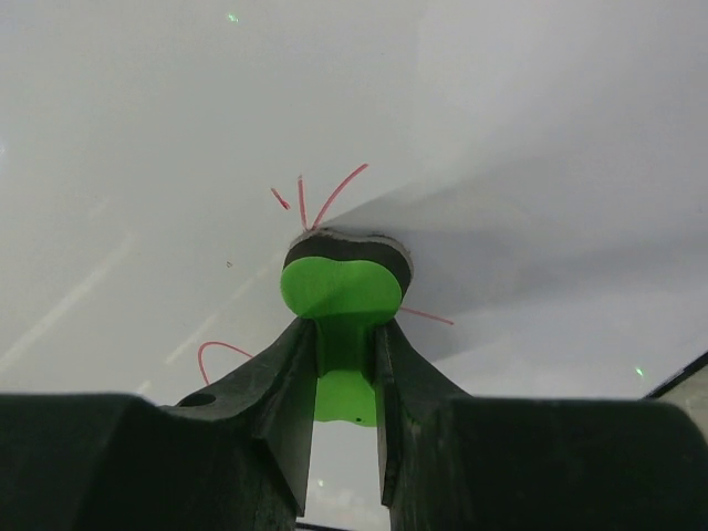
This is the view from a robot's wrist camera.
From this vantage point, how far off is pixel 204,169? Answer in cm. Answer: about 13.2 cm
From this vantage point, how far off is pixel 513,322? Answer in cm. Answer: about 15.6 cm
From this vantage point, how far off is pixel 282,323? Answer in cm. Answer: about 16.7 cm
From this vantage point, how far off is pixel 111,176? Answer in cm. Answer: about 13.6 cm
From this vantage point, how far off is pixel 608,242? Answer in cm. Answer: about 13.3 cm
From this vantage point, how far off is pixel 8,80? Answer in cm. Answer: about 12.1 cm
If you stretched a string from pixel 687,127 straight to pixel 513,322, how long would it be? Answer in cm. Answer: about 7.8 cm
